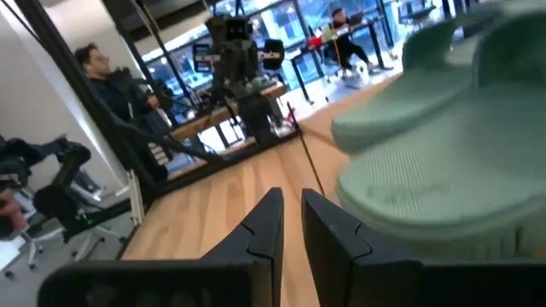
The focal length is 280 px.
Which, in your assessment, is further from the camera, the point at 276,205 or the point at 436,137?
the point at 436,137

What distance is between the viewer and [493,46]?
176 millimetres

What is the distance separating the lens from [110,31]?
11.839 ft

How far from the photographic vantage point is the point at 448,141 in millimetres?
141

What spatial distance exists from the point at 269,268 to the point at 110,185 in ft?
12.013

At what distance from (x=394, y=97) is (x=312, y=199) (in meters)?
0.176

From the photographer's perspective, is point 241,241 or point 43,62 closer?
point 241,241

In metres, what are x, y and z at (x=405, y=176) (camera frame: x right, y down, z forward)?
(0.062, 0.010, 0.129)

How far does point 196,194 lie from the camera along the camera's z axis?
0.680 meters

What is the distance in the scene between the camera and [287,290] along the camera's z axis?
31.1 cm

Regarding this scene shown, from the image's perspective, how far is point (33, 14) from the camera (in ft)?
1.973

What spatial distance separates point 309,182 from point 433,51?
29.8 cm

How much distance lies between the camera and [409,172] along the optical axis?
131 millimetres

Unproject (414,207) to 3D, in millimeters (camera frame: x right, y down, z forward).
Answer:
(55, 21, 108)

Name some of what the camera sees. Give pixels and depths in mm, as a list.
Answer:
- teal slide [426,170]: 127 mm

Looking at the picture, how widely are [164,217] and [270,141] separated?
330 mm

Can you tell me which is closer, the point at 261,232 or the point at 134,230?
the point at 261,232

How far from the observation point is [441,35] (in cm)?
26.3
